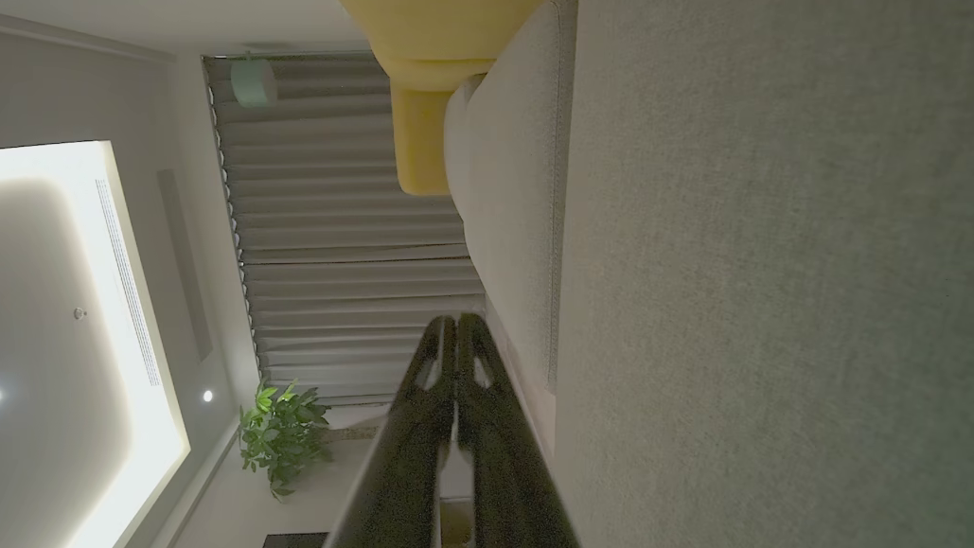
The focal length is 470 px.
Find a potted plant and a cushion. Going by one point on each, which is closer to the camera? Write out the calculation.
Potted plant: at (285, 426), depth ≈ 342.3 cm
Cushion: at (508, 114), depth ≈ 71.5 cm
Compare the depths: 71.5 < 342.3
Closer to the camera: cushion
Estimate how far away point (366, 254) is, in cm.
386.2
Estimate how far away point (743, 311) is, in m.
0.166
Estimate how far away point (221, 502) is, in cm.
327.7
